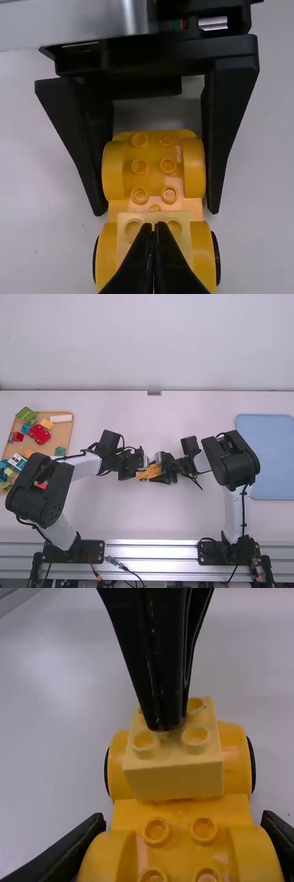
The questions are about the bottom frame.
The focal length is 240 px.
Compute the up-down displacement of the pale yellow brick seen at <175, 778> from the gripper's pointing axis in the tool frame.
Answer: Jog 25 mm up.
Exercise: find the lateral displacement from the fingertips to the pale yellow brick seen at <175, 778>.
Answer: Probably 3 mm left.
